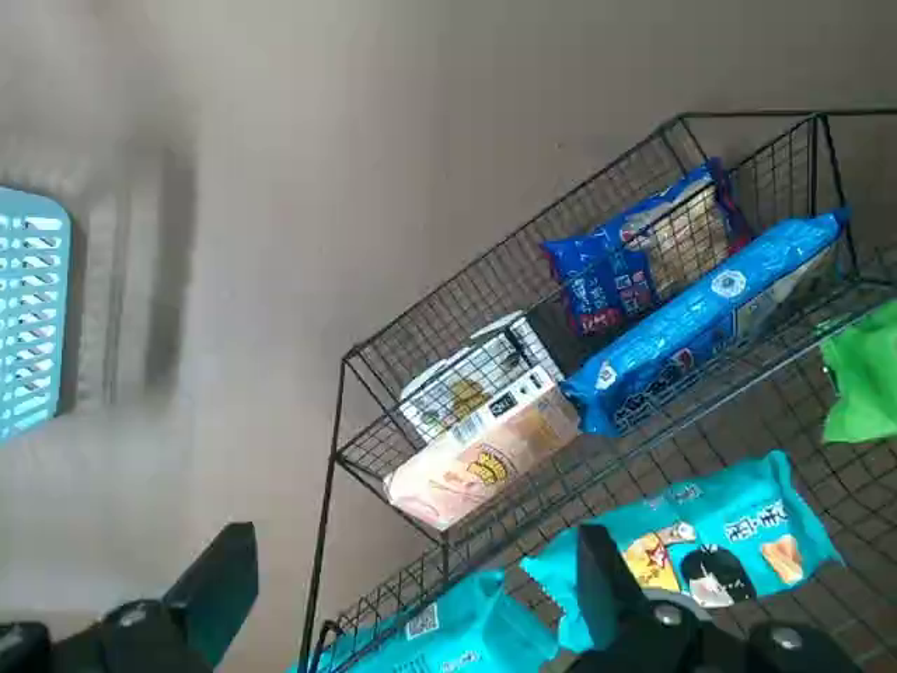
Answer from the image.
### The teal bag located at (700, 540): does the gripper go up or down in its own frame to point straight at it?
Down.

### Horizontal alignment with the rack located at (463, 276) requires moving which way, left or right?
Right.

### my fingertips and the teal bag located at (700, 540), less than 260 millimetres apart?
Yep.

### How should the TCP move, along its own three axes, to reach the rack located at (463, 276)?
20 millimetres right, 71 millimetres up, 435 millimetres forward.

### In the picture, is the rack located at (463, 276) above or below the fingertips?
Above.

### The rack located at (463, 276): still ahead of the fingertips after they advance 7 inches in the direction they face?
Yep.

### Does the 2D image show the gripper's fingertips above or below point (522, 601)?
Above.

